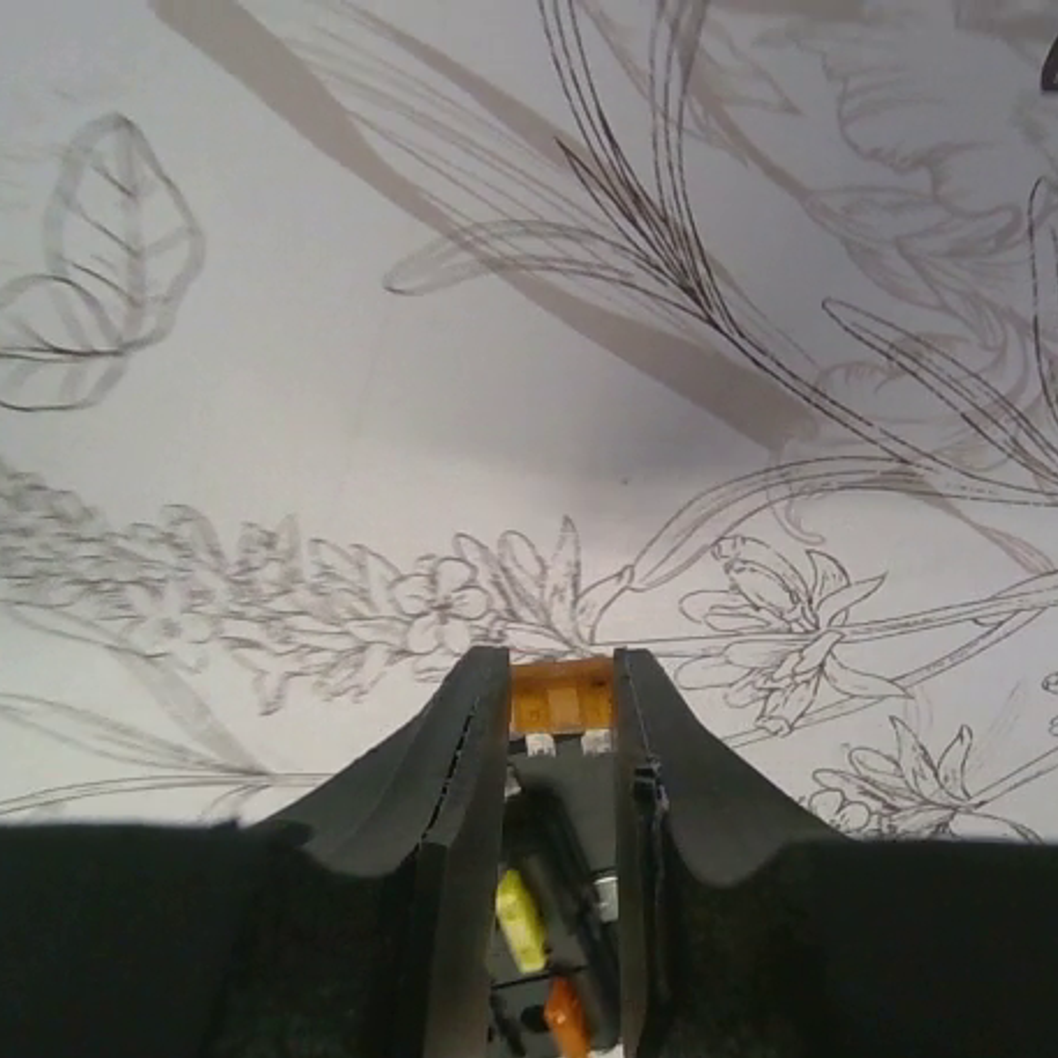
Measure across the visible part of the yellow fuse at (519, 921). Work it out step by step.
Physical span ≈ 2.0 cm
Edge pixels: (502, 878), (539, 968)
Span in the image = √((539 - 502)² + (968 - 878)²) = 97 px
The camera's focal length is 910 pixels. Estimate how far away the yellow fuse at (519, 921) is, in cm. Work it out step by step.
Depth = focal length × physical span / span in the image = 910 × 2.0 / 97 = 18.8 cm
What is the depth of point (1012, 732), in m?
0.195
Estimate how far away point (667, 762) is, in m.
0.095
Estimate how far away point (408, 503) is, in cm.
18.7
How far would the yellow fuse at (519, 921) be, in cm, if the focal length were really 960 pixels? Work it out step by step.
Depth = focal length × physical span / span in the image = 960 × 2.0 / 97 = 19.8 cm
